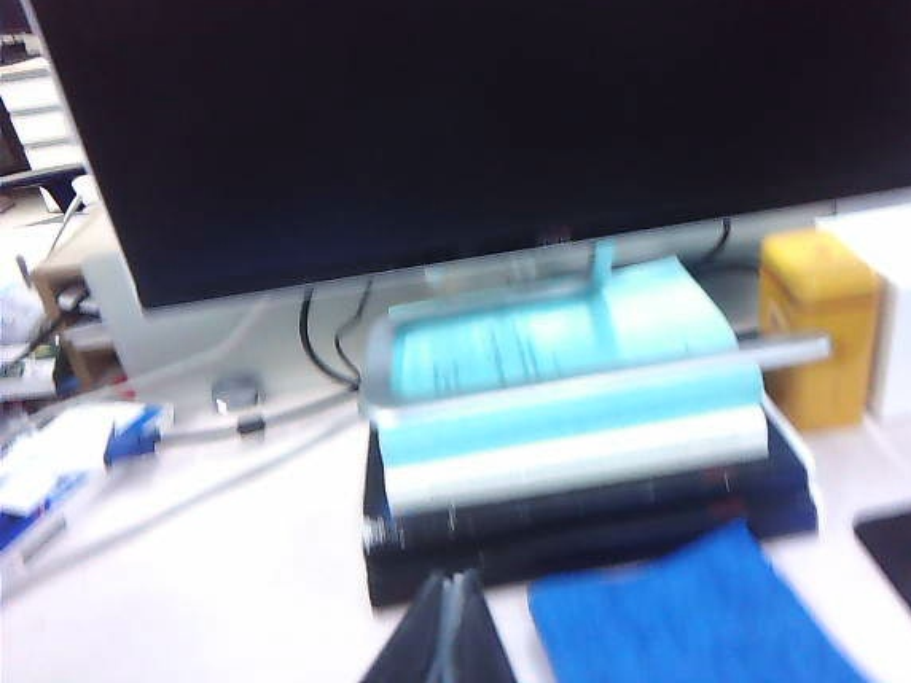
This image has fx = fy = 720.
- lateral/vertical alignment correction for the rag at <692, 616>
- 4.1 inches right; 11.7 inches down
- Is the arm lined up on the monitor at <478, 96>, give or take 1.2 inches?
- No
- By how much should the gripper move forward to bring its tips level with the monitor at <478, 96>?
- 14.8 inches
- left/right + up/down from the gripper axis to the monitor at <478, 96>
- 0.9 inches left; 1.7 inches down
